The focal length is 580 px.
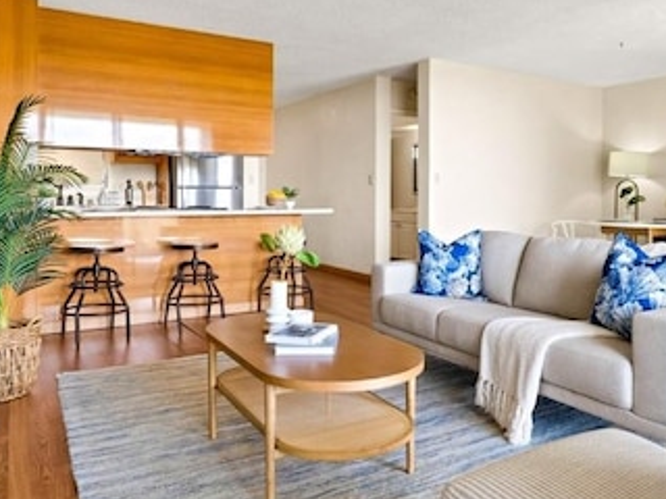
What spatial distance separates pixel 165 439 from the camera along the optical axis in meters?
2.63

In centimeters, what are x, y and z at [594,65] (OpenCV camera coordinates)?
(290, -204, 603)

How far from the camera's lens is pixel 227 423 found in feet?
9.13

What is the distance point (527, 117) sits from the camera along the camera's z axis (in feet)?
22.0

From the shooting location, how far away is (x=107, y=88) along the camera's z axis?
4.92 meters

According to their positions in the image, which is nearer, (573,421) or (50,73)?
(573,421)

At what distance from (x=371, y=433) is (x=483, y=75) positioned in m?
5.21

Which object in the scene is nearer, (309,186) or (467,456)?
(467,456)

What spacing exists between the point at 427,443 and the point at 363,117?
5161mm

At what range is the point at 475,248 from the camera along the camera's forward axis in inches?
141

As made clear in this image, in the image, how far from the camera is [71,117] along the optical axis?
4.84m

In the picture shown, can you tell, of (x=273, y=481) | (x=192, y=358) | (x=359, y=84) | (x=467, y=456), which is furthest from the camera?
(x=359, y=84)

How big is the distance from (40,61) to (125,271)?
179cm

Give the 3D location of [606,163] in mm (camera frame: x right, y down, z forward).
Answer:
(3629, -1148, 7293)

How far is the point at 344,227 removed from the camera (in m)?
7.49

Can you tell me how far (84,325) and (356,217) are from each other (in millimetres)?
3384

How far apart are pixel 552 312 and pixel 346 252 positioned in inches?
180

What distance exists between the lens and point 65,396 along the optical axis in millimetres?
3213

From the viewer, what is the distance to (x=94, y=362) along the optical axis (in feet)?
12.7

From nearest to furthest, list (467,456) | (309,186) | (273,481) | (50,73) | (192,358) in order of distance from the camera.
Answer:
(273,481), (467,456), (192,358), (50,73), (309,186)

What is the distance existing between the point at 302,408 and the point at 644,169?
19.0 feet

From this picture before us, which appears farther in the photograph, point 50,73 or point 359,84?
point 359,84

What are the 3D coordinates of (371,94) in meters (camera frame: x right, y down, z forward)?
(0.48, -1.88, 6.84)
